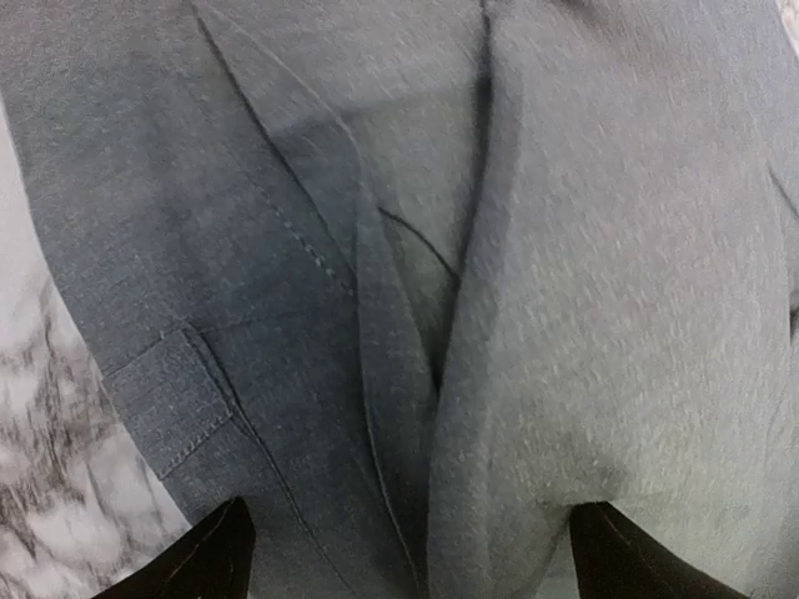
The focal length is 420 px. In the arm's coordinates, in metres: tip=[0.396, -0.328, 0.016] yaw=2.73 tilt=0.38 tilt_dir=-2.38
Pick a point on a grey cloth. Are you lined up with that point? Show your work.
Grey cloth: at (422, 275)
Going straight down, the gripper lands at: (407, 513)
Error right in the image ~ 0.004 m
Error up in the image ~ 0.061 m
Image right, in the arm's axes = (cos(yaw), sin(yaw)) = (cos(2.73), sin(2.73)) = (-0.916, 0.400)
Image up, in the arm's axes = (-sin(yaw), cos(yaw)) = (-0.400, -0.916)
Move = error right * image right + error up * image up = 0.004 * (-0.916, 0.400) + 0.061 * (-0.400, -0.916) = (-0.028, -0.054) m
New position = tip + move = (0.396, -0.328) + (-0.028, -0.054) = (0.368, -0.382) m
Length of the move = sqrt((-0.028)**2 + (-0.054)**2) = 0.061 m
Lined up (within 0.02 m)? 0.061 >= 0.02, so no
